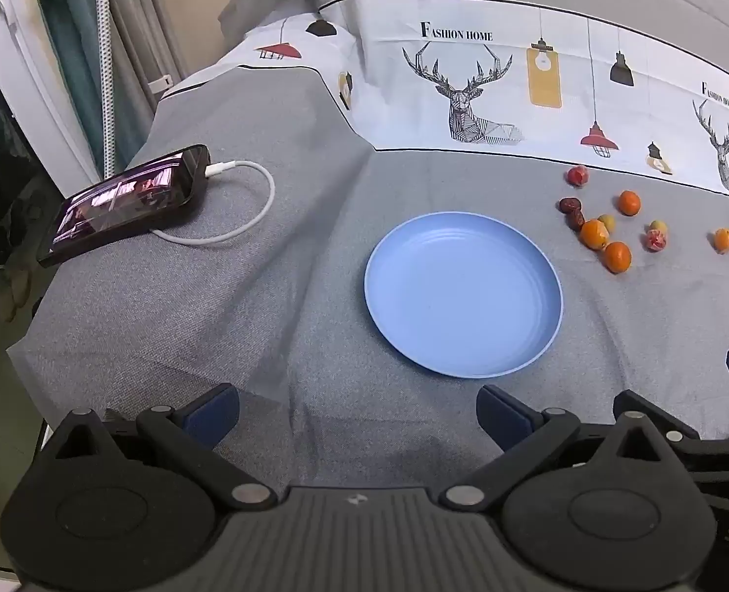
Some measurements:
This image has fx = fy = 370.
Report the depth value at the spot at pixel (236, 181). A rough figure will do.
Close to 257 mm.
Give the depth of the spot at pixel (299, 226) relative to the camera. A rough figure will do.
The spot at pixel (299, 226) sits about 301 mm away.
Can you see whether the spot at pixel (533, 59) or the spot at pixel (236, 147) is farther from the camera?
The spot at pixel (533, 59), by depth.
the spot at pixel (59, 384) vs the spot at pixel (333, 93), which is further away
My answer is the spot at pixel (333, 93).
